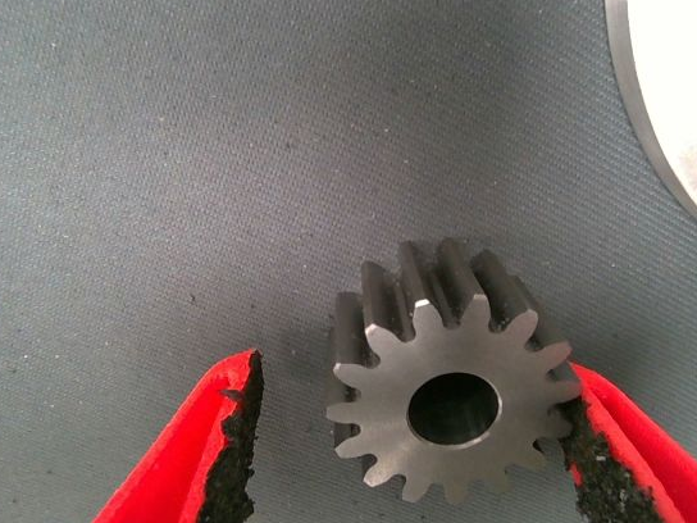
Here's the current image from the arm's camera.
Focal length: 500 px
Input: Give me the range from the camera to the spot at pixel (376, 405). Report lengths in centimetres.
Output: I'd say 8.2 centimetres.
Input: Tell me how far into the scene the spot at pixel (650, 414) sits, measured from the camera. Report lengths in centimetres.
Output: 11.8 centimetres, roughly.
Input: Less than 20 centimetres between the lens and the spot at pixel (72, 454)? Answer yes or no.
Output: Yes.
